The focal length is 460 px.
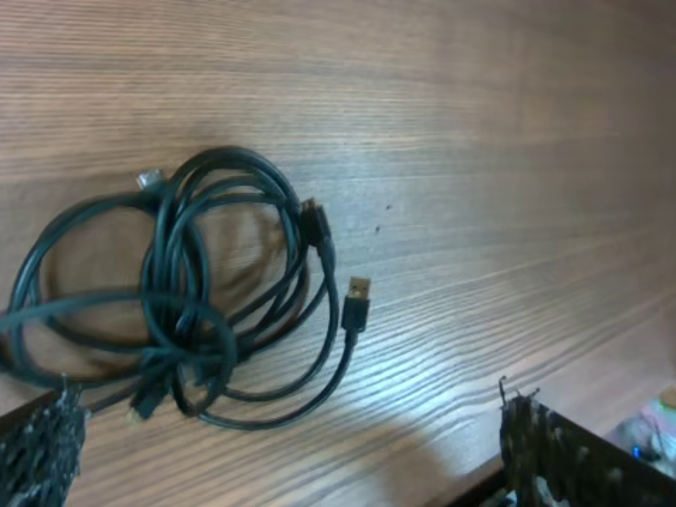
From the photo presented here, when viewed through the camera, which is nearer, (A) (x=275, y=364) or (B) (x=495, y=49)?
(A) (x=275, y=364)

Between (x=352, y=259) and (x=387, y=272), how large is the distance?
38mm

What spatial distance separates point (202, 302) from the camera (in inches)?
10.20

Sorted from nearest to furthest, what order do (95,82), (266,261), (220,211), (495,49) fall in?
(95,82) < (220,211) < (266,261) < (495,49)

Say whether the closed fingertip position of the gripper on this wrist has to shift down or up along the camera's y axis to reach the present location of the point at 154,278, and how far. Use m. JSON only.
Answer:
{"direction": "up", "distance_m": 0.021}

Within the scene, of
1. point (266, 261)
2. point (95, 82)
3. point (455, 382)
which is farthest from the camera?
point (455, 382)

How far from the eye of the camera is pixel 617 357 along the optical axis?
63.8 centimetres

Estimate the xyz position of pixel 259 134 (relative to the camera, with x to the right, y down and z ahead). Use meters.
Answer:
(-0.049, -0.074, 0.282)

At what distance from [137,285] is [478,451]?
15.33 inches

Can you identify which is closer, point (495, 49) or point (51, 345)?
point (51, 345)

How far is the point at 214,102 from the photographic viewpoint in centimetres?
26.2

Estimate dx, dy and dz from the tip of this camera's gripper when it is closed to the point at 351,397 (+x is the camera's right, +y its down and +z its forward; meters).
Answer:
(0.019, 0.080, 0.266)

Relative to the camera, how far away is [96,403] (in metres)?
0.246

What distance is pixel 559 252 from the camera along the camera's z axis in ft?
1.672

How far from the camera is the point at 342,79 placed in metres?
0.313

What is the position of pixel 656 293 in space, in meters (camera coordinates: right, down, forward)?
(0.449, 0.057, 0.680)

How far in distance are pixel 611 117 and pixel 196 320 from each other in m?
0.509

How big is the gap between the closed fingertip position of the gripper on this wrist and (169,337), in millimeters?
177

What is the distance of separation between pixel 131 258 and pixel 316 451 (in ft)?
0.674

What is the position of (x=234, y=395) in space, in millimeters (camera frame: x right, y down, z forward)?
(-69, 94, 296)

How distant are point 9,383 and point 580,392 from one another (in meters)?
0.609

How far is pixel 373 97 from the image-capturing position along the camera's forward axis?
0.331 metres

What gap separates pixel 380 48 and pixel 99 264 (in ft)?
0.782

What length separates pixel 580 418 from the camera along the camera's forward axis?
0.603 m

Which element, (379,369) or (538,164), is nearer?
(379,369)

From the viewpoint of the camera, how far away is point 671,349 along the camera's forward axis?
74.6 cm

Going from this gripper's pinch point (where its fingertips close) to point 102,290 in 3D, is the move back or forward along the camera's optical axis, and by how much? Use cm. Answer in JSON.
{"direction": "forward", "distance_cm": 14.4}
